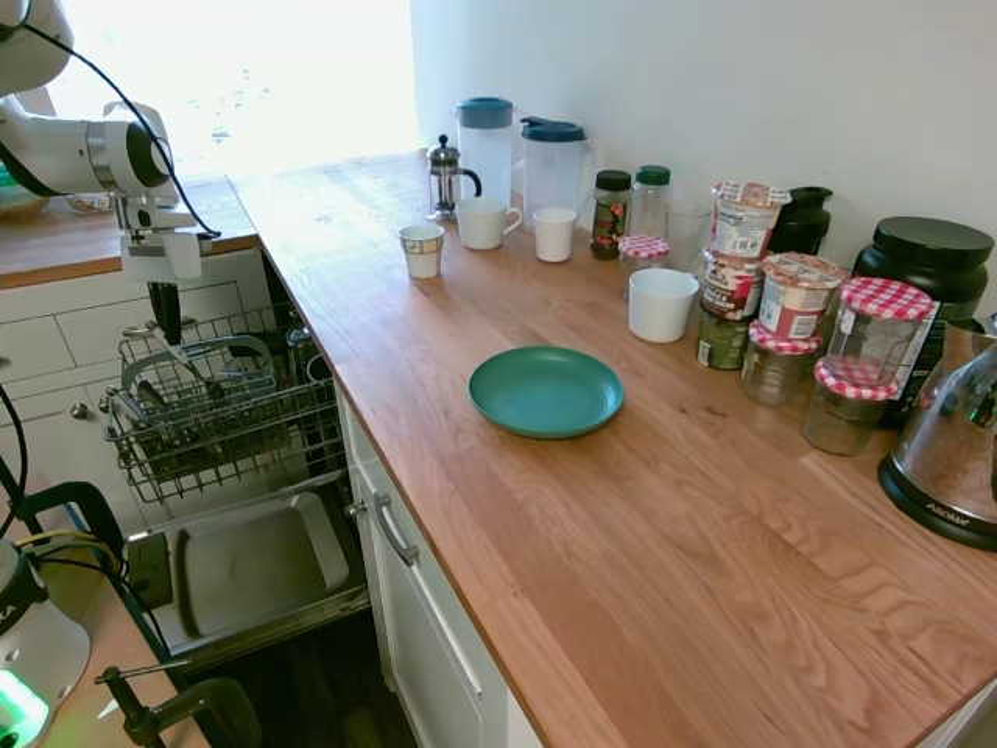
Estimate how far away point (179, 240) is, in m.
0.871
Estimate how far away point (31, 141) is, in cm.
75.7
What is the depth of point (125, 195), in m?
0.876
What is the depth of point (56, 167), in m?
0.774
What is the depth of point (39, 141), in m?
0.763
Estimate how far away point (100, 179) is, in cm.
79.5
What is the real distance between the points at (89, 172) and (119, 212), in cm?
10.9
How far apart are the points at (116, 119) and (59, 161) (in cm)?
8.8
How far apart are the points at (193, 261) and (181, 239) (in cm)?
3.4
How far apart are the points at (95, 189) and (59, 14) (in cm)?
26.3
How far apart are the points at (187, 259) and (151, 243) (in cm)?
7.2
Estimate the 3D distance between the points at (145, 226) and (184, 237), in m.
0.052
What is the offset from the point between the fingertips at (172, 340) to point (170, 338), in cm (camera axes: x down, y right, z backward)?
-0.2, 0.5, 1.3
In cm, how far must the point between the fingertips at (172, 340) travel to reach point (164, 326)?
2.8
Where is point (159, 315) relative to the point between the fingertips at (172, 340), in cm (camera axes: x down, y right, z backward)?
-3.8, -1.1, 1.5
